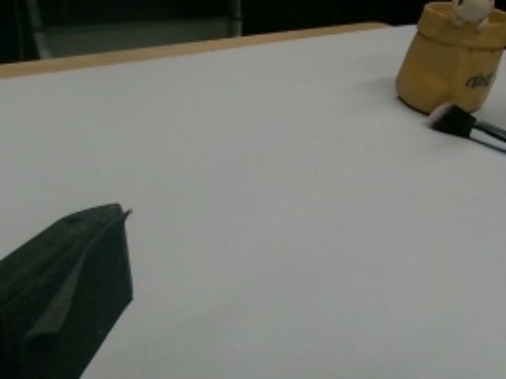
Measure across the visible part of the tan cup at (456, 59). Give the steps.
Actual size ≈ 7.3 cm
Edge pixels: (412, 42), (495, 74)
Size in the image = √((495 - 412)² + (74 - 42)²) = 89 px
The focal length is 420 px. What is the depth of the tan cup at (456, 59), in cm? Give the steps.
Depth = focal length · actual size / size in the image = 420 · 7.3 / 89 = 34.4 cm
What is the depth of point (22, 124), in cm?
29.3
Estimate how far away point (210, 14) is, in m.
1.795
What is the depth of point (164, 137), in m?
0.296
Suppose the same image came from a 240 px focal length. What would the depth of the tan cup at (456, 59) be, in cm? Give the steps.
Depth = focal length · actual size / size in the image = 240 · 7.3 / 89 = 19.7 cm
